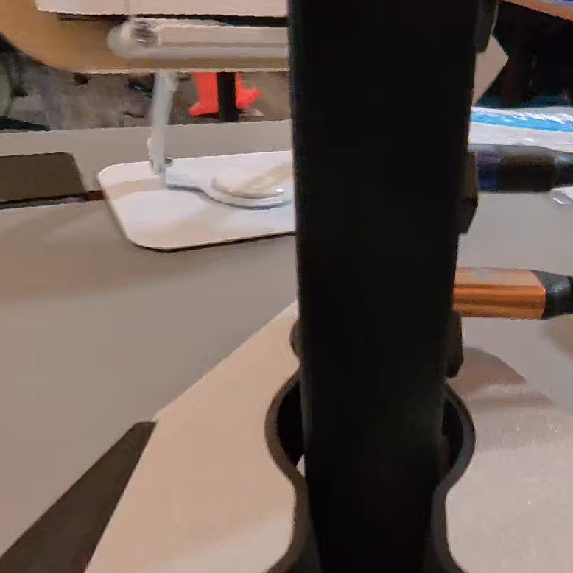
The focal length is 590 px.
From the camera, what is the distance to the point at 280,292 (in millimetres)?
403

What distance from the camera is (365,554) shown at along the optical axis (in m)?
0.088

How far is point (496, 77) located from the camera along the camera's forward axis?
2658mm

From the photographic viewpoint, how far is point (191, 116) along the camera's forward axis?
3.179 metres

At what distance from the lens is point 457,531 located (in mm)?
70

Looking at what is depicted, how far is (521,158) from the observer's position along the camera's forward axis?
0.099 meters

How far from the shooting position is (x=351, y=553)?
3.46 inches

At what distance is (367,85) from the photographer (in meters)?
0.068

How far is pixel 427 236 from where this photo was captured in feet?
0.238
